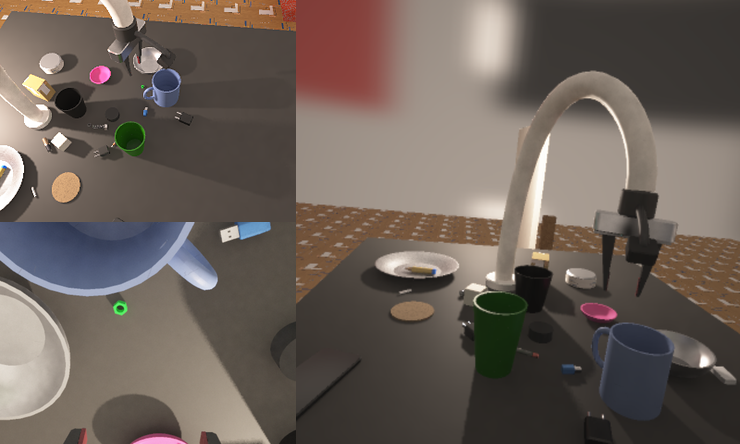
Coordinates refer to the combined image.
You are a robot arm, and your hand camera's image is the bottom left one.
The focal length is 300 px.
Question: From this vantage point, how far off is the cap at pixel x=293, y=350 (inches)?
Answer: 9.3 in

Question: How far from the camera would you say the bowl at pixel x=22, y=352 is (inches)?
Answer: 10.1 in

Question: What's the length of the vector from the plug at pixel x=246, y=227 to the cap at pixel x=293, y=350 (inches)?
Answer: 4.0 in

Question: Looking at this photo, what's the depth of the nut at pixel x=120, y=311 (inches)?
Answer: 9.4 in

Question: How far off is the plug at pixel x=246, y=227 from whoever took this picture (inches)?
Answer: 7.9 in

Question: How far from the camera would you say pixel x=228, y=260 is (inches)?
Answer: 8.7 in

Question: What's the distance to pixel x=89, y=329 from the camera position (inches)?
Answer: 9.8 in

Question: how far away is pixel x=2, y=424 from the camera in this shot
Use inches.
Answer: 11.9 in

